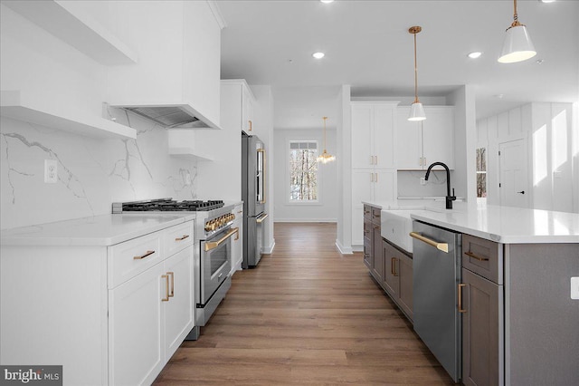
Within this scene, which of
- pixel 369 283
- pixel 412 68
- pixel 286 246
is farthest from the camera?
pixel 286 246

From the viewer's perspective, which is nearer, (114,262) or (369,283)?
(114,262)

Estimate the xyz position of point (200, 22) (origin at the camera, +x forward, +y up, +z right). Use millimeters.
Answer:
(2520, 1367, -714)

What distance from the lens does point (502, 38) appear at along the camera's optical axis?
3.64m

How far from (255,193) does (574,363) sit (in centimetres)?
344

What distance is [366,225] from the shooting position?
377cm

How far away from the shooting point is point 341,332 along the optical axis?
2299 mm

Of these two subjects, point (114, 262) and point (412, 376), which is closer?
point (114, 262)

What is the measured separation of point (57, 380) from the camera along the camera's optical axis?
3.98ft

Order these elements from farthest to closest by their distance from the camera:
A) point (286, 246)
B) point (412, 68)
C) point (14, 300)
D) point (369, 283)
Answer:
point (286, 246)
point (412, 68)
point (369, 283)
point (14, 300)

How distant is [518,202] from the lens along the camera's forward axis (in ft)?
23.4

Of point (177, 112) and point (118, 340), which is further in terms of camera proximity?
point (177, 112)

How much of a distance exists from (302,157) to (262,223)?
17.2 feet

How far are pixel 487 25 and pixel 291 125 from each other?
600 cm

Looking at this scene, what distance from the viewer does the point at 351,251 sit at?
5.06 meters

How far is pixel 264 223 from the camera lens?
491 centimetres

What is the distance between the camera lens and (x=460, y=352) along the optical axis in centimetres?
152

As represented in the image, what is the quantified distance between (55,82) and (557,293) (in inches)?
99.6

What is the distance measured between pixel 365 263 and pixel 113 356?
312 cm

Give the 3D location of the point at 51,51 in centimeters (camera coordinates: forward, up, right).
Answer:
(165, 74, -125)

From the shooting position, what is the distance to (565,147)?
22.1 ft

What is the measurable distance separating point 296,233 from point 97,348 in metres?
6.19

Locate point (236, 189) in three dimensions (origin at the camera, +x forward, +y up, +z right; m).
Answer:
(4.05, 0.04, -0.68)
